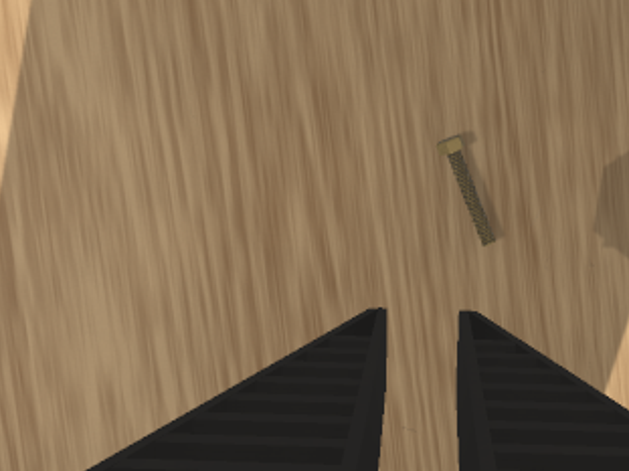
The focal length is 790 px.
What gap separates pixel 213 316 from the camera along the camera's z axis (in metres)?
0.243

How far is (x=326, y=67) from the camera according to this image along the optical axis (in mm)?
238

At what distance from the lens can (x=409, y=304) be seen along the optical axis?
25.1cm

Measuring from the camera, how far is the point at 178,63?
0.232 m

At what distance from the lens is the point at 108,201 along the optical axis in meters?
0.235

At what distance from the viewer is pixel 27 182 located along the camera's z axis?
23.1 centimetres

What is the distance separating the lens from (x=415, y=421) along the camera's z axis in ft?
0.840

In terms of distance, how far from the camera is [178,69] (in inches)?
9.15
